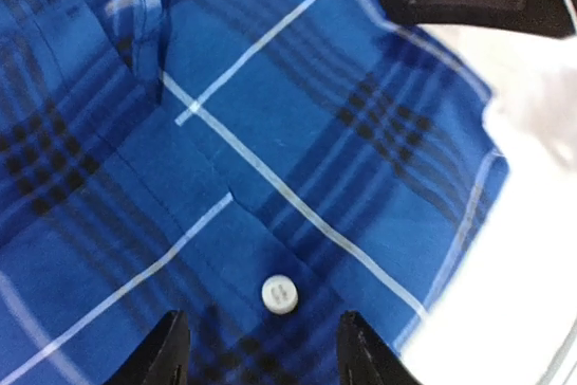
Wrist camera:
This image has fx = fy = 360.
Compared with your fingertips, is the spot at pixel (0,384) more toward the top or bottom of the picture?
Bottom
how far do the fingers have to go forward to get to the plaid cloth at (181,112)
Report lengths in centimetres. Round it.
8 centimetres
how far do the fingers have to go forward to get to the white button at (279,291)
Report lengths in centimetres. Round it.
3 centimetres
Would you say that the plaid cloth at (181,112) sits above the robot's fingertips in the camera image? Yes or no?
Yes
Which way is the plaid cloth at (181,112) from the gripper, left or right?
Left
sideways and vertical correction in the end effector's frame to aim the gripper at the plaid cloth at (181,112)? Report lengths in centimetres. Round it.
Left: 3 centimetres, then up: 4 centimetres
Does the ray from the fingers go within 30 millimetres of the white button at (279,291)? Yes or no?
Yes
